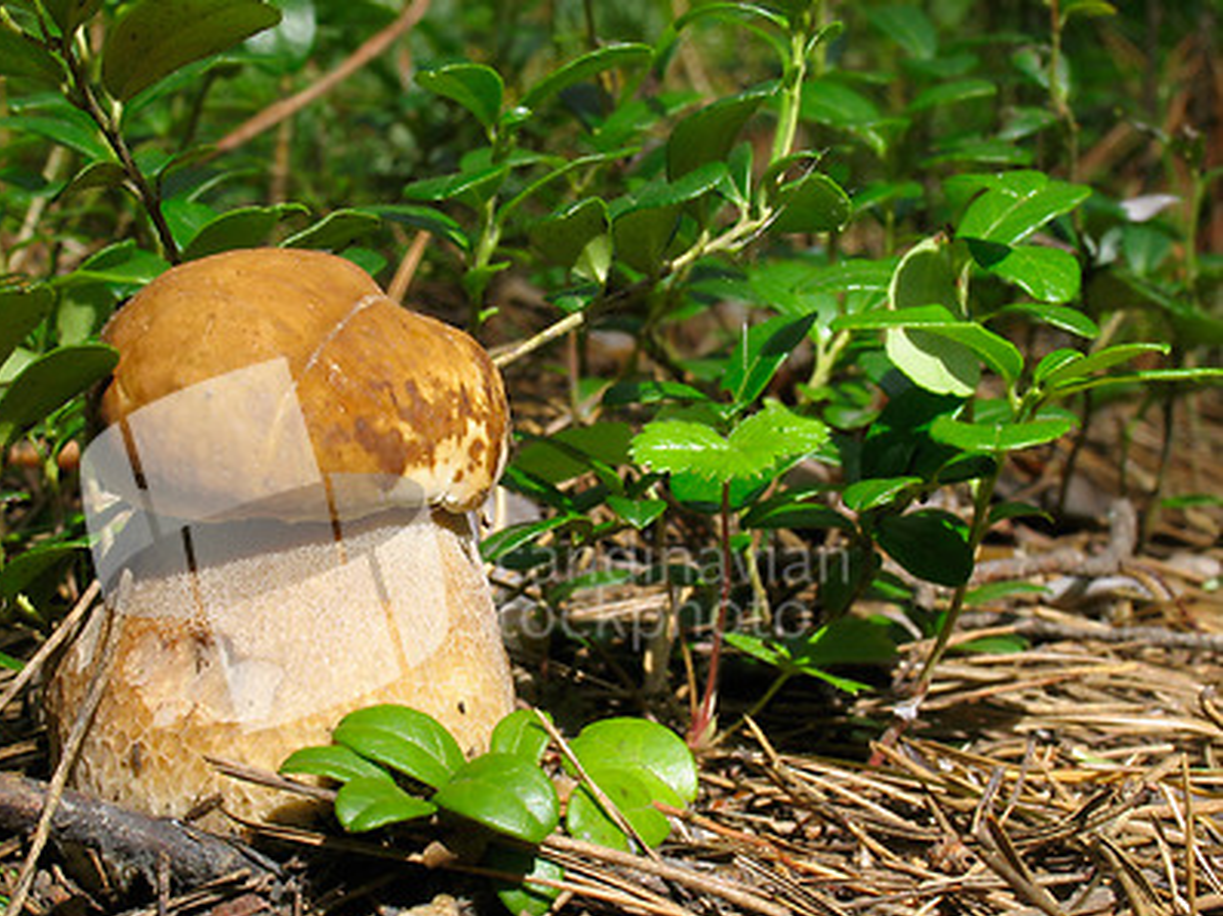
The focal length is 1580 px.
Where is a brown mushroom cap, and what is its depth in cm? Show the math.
Location: (327, 394)
Opposite edges: (109, 342), (505, 431)
Apparent size = √((505 − 109)² + (431 − 342)²) = 406 px
Physical size ≈ 6.4 cm
Distance from the camera = focal length × physical size ÷ apparent size = 1580 × 6.4 ÷ 406 = 24.9 cm
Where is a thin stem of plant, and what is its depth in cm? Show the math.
Location: (717, 634)
Opposite edges: (702, 745), (729, 481)
Apparent size = √((729 − 702)² + (745 − 481)²) = 265 px
Physical size ≈ 5.1 cm
Distance from the camera = focal length × physical size ÷ apparent size = 1580 × 5.1 ÷ 265 = 30.4 cm
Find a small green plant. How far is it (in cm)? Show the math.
Location: (505, 785)
Opposite edges: (281, 766), (692, 797)
Apparent size = √((692 − 281)² + (797 − 766)²) = 412 px
Physical size ≈ 6.5 cm
Distance from the camera = focal length × physical size ÷ apparent size = 1580 × 6.5 ÷ 412 = 24.9 cm
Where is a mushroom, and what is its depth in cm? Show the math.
Location: (281, 527)
Opposite edges: (188, 809), (348, 262)
Apparent size = √((348 − 188)² + (809 − 262)²) = 570 px
Physical size ≈ 9.3 cm
Distance from the camera = focal length × physical size ÷ apparent size = 1580 × 9.3 ÷ 570 = 25.8 cm
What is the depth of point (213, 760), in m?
0.252
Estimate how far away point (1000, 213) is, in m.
0.276
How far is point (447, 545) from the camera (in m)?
0.275
